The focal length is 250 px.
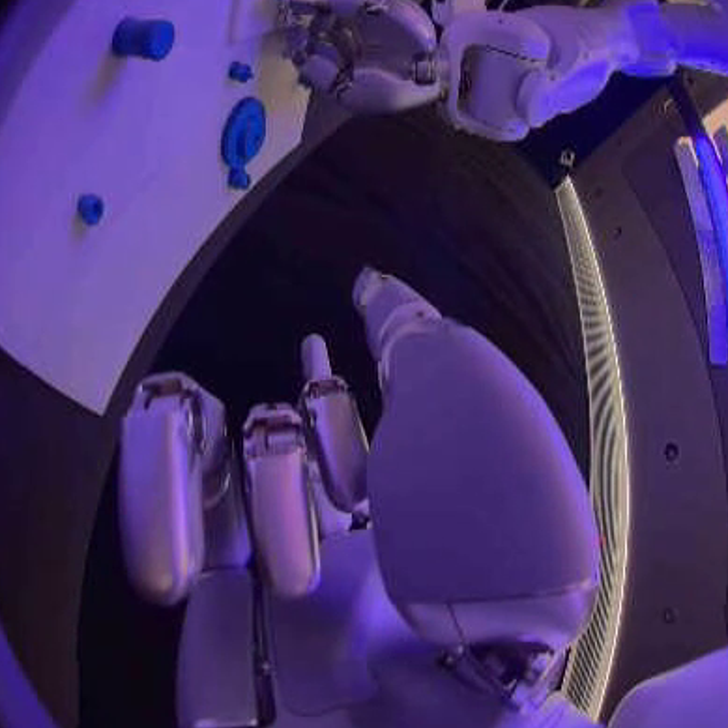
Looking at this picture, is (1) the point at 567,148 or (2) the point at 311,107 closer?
(2) the point at 311,107

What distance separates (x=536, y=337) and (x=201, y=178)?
132.3 cm

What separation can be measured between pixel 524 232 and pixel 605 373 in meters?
0.861

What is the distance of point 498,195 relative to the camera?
1.304 m

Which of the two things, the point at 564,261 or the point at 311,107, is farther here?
the point at 564,261

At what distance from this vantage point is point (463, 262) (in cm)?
98.3

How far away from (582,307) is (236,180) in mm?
1987

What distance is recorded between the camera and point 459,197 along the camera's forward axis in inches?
43.92

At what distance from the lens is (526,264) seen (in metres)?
1.200

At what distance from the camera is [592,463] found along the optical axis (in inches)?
37.95

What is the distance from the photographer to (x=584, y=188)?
1565 millimetres

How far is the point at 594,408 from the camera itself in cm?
106.6

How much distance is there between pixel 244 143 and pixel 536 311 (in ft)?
4.473

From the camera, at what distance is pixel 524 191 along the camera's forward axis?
151.9cm

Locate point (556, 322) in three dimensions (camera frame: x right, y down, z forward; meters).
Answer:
(1.090, -0.204, 1.169)

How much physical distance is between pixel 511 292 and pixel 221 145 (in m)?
1.223

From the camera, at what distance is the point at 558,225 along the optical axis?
5.384 ft

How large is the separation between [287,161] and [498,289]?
3.285 ft

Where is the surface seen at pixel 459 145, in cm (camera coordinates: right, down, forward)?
(57.3, -112.6, 130.7)

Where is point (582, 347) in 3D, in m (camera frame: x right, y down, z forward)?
(1.399, -0.107, 1.237)
